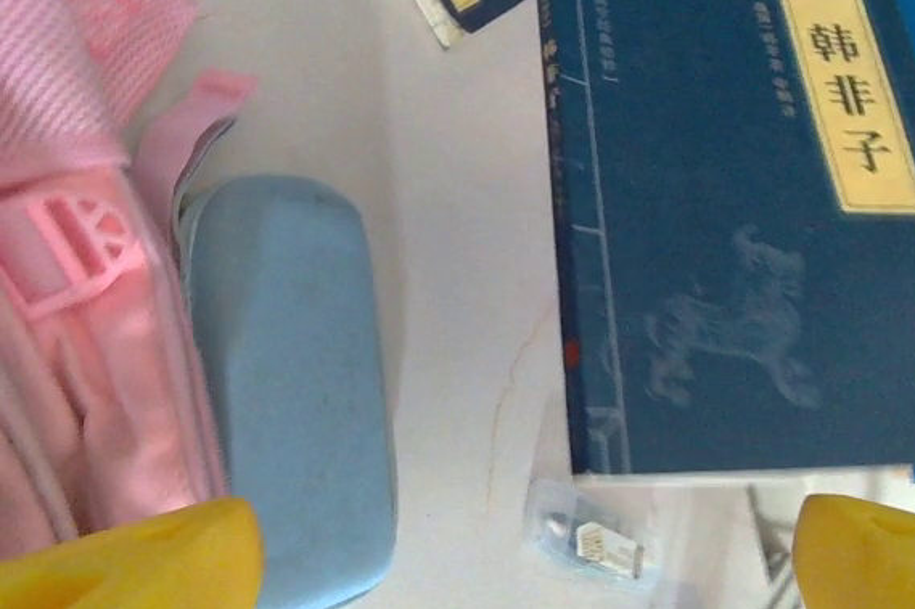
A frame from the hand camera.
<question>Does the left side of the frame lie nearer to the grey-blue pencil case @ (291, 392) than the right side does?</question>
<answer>yes</answer>
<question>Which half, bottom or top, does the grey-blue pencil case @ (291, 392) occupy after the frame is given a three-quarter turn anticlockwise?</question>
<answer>top</answer>
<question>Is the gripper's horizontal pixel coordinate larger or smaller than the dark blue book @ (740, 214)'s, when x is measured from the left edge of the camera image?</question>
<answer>smaller</answer>
